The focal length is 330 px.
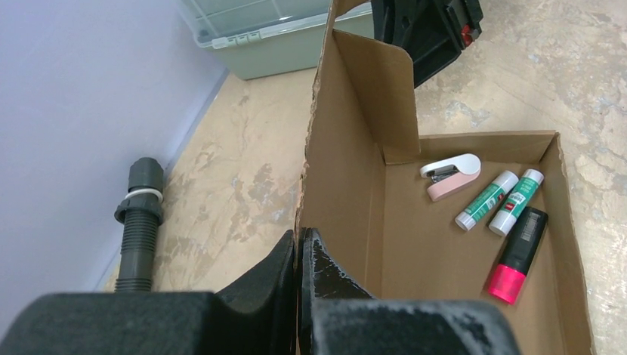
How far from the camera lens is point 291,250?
0.121m

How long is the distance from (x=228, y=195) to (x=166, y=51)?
27.3 cm

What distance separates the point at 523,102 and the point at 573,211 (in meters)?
0.150

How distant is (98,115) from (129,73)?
81mm

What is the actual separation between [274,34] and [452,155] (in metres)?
0.295

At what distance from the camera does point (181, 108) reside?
1.994ft

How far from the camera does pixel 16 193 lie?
1.435 feet

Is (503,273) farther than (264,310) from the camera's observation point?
Yes

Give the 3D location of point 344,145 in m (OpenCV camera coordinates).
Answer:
(0.023, -0.023, 0.237)

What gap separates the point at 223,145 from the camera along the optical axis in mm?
561

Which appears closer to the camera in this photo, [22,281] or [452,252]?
[452,252]

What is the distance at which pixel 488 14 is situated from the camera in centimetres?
48.1

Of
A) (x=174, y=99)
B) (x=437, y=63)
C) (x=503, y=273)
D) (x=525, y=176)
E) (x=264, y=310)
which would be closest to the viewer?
(x=264, y=310)

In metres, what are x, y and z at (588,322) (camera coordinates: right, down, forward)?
(0.235, 0.124, 0.267)

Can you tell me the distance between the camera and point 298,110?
534 millimetres

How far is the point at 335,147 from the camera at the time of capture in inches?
8.41

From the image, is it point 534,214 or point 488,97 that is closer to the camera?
point 534,214

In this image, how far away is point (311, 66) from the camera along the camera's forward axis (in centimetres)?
55.4

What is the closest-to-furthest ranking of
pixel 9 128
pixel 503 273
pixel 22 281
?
pixel 503 273 → pixel 9 128 → pixel 22 281

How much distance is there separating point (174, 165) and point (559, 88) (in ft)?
1.952

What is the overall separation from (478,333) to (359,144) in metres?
0.261

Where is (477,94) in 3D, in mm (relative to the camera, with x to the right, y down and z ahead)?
(224, -113, 436)

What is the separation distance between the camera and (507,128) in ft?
1.322
